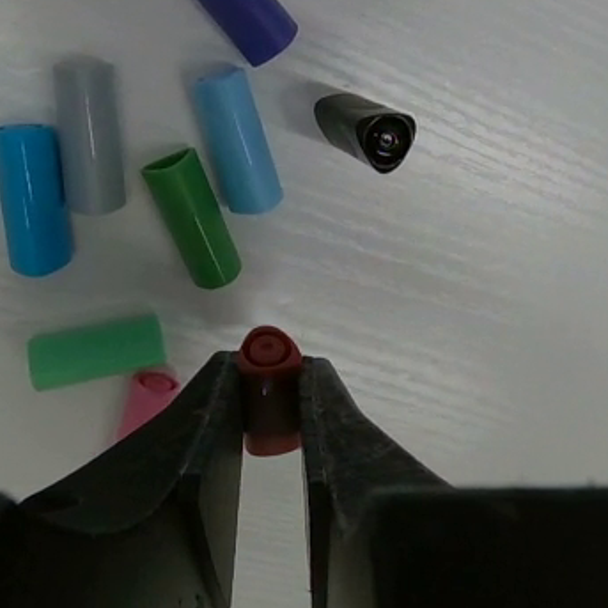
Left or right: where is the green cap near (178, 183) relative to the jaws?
Left.
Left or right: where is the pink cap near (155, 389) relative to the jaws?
Left.
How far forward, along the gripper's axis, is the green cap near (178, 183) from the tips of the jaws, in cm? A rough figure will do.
3 centimeters.
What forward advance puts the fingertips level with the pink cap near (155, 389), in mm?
7 millimeters.
